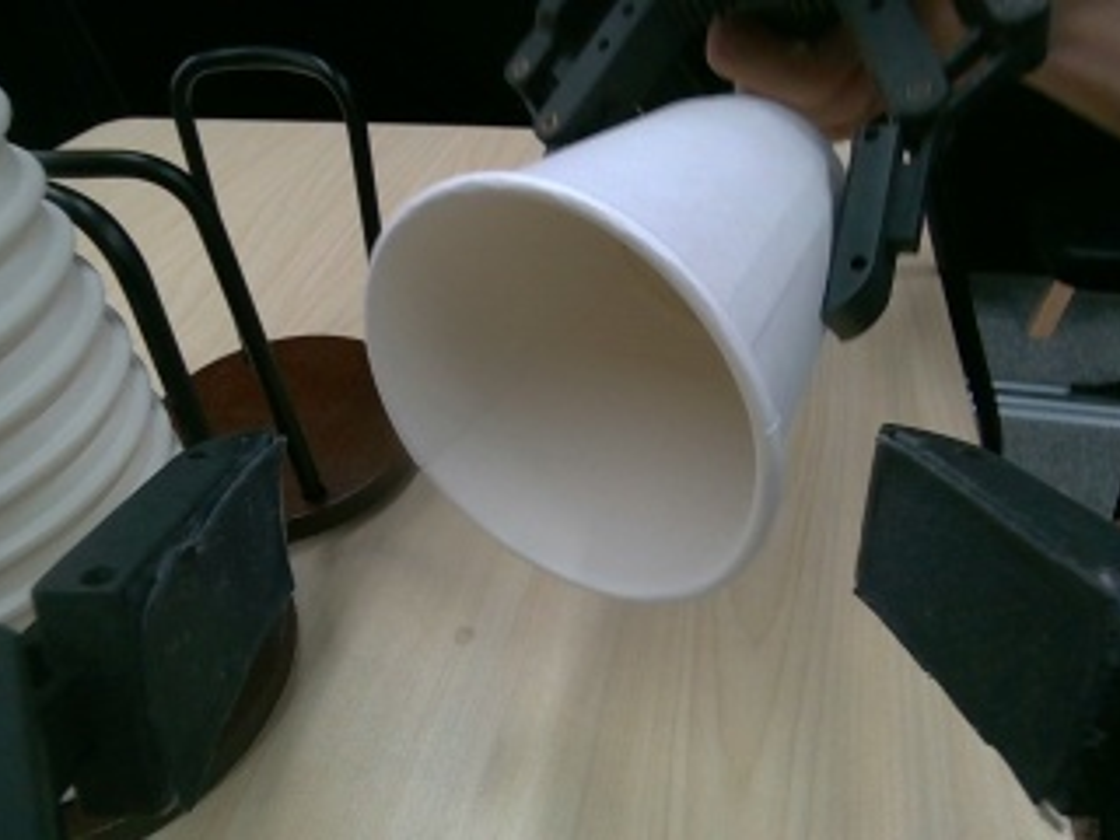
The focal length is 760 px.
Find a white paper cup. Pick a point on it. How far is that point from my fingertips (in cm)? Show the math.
Where the fingertips would meet: at (562, 471), depth ~ 11.4 cm
White paper cup: at (603, 460), depth ~ 17.3 cm
Forward = object depth - fingertip depth = 17.3 - 11.4 = 5.9 cm
Right of the fingertips ~ 1.4 cm
Down from the fingertips ~ 0.1 cm
Total distance = sqrt(forward**2 + right**2 + down**2) = sqrt(5.9**2 + 1.4**2 + 0.1**2) = 6.1 cm
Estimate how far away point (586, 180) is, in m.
0.115
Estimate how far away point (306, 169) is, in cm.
50.4
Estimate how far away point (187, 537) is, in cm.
7.3
